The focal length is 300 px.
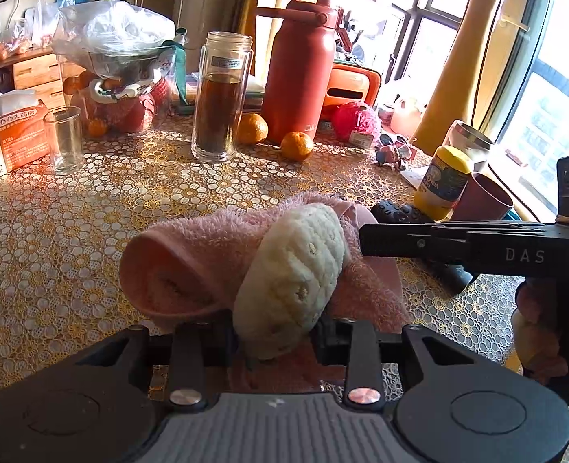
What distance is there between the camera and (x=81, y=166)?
0.346 meters

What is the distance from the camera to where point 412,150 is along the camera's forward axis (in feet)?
1.974

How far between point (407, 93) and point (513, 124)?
1.030 metres

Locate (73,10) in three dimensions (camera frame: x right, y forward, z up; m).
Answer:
(-0.270, 0.243, 0.289)

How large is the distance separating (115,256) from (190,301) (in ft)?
0.641

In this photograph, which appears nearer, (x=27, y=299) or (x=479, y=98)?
(x=27, y=299)

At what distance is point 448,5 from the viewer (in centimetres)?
187.8

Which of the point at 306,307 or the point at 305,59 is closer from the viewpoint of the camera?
the point at 306,307

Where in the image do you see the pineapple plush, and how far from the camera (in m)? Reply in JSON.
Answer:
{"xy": [293, 274], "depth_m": 0.099}

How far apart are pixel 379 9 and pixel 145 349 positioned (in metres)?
2.594

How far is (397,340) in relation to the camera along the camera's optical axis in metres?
0.090

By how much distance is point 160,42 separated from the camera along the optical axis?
375mm

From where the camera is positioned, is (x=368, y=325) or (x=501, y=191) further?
(x=501, y=191)

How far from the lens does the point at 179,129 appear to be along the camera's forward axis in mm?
472

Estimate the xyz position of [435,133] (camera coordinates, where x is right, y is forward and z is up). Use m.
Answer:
(0.499, 0.880, 0.321)

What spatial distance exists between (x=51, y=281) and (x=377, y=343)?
0.275 m

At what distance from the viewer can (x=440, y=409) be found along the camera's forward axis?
0.051 meters

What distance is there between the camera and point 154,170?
0.374 meters
